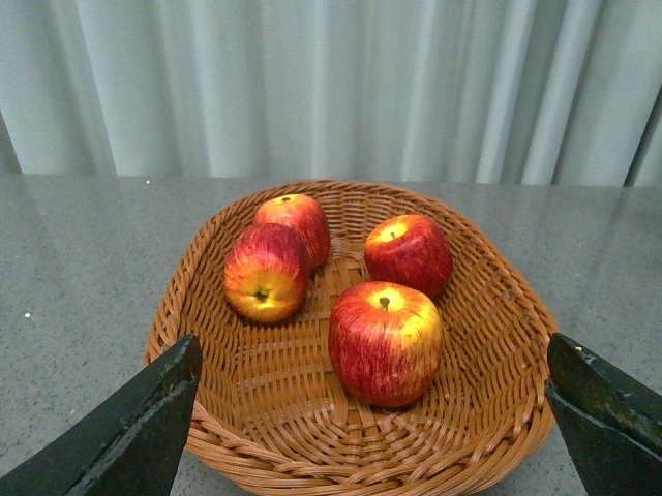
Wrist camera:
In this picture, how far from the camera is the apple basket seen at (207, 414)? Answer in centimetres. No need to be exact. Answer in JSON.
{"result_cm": 18}
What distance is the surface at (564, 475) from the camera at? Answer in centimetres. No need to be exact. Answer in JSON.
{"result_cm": 23}
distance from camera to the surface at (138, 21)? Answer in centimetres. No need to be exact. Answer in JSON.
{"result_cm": 57}
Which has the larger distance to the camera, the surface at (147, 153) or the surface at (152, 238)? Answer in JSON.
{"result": "surface at (147, 153)"}
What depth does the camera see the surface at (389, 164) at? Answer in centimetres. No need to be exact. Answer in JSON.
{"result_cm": 67}
